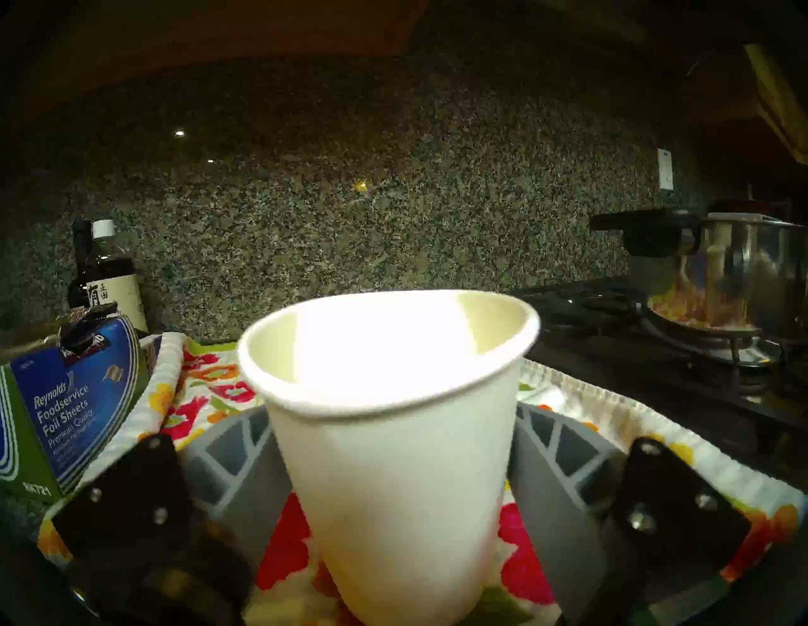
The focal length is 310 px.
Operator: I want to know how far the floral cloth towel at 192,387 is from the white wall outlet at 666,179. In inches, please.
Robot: 44.6
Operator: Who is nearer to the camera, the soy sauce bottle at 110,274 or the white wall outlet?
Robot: soy sauce bottle
